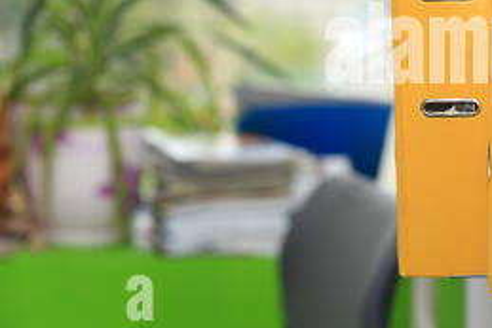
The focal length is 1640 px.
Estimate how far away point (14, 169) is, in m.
3.184
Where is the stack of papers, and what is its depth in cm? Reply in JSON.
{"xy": [223, 194], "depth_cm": 315.6}
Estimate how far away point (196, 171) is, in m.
3.128
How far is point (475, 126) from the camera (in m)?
1.783
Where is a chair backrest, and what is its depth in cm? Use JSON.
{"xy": [340, 264], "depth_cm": 256.0}
